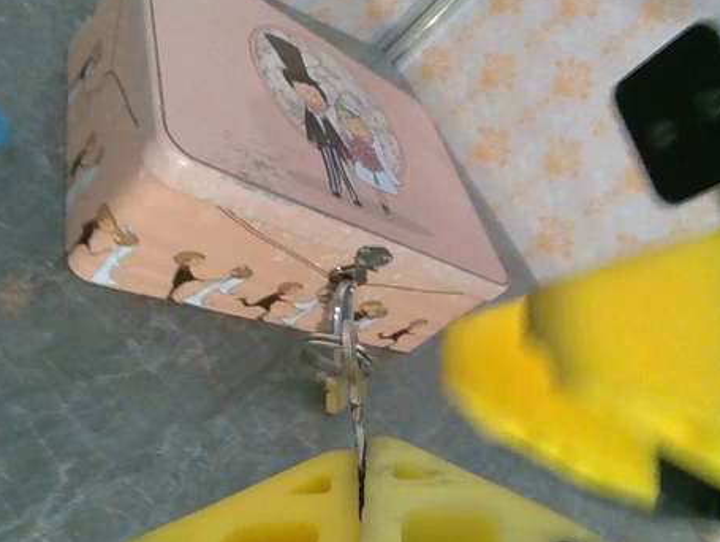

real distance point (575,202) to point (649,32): 0.202 m
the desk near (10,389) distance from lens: 0.225 m
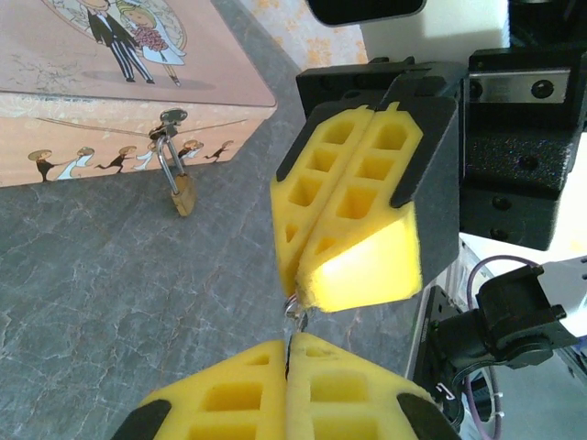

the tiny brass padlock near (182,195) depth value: 0.299 m
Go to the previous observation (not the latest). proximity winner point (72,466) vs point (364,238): Point (72,466)
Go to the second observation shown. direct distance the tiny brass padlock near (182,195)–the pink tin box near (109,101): 0.098 m
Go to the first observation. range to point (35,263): 0.261 m
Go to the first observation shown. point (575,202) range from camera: 0.728 m
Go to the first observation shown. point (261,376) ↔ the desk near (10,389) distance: 0.120 m
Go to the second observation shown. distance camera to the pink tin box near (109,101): 0.219 m
